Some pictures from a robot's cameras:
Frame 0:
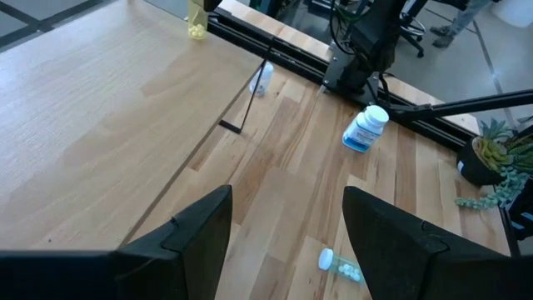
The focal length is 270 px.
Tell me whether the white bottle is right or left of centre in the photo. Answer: right
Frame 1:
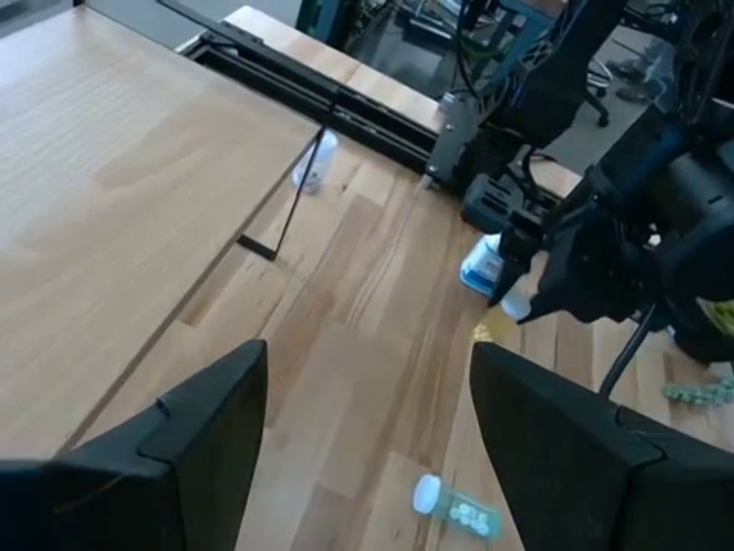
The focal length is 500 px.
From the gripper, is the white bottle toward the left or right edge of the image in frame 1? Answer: right
